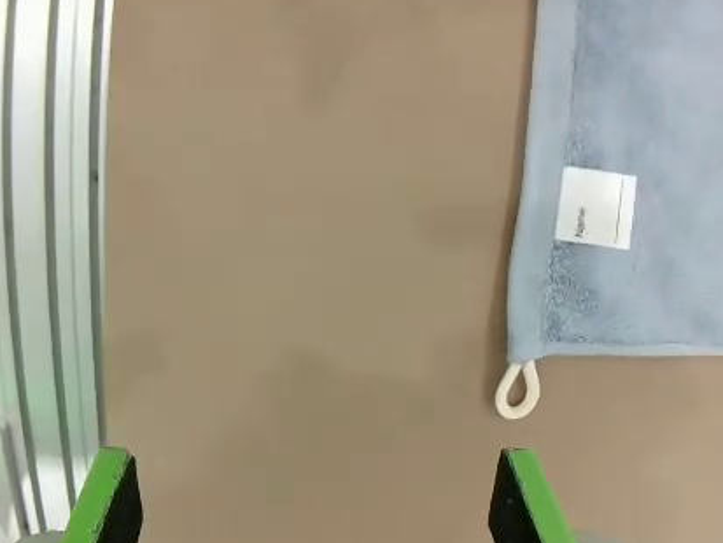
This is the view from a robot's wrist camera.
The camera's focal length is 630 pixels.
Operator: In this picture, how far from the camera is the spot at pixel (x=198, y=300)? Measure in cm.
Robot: 25.7
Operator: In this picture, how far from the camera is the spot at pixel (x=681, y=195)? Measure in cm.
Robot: 26.9
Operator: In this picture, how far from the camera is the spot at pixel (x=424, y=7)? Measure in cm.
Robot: 23.6
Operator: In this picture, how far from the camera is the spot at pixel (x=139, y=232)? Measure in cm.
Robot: 24.6
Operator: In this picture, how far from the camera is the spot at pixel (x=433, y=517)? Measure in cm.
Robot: 30.1
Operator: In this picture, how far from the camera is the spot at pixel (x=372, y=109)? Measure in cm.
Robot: 24.5
